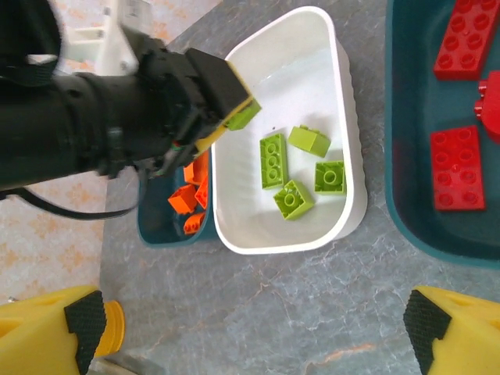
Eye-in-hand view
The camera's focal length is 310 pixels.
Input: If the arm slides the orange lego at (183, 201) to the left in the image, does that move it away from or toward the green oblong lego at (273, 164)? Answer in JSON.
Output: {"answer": "away from"}
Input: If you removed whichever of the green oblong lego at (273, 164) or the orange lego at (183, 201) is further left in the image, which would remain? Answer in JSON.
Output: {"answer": "the green oblong lego"}
